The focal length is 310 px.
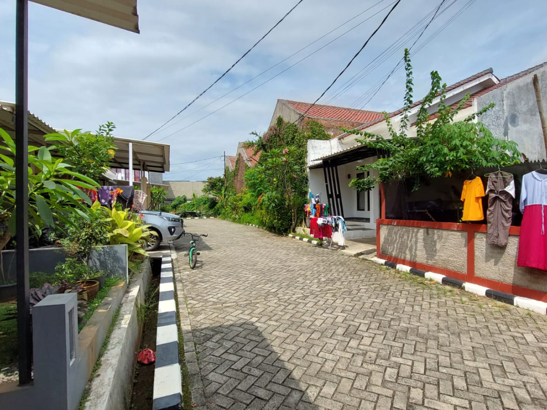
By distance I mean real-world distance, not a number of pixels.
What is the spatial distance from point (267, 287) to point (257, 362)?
2.40 metres

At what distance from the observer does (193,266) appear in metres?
6.95

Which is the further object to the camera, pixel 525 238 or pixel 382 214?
pixel 382 214

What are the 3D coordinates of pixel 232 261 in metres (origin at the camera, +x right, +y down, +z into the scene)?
(-1.00, 1.40, 7.73)

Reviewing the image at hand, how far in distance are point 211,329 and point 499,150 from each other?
5.63 metres

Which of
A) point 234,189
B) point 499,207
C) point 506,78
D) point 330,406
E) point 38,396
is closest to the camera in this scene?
point 38,396

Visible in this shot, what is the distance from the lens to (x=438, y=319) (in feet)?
12.6

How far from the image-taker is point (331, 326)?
3.70 meters

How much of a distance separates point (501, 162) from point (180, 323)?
5.74 metres

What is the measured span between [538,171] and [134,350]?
18.9 ft

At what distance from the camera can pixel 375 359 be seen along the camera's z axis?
2918 mm

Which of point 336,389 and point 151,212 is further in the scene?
point 151,212

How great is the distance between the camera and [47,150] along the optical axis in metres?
2.44

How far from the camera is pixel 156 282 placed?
6957mm

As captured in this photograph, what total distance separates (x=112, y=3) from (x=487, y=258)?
5631 millimetres

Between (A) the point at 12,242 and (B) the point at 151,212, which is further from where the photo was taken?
(B) the point at 151,212

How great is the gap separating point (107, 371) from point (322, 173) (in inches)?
432

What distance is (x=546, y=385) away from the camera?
2434 mm

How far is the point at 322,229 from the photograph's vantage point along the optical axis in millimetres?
9465

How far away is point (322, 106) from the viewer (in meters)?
16.4

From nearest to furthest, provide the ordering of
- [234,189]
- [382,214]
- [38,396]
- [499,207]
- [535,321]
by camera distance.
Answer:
[38,396] → [535,321] → [499,207] → [382,214] → [234,189]

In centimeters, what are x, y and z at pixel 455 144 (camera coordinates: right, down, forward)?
(302, -101, 505)

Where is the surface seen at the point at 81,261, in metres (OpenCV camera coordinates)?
(-2.47, 0.73, 4.19)
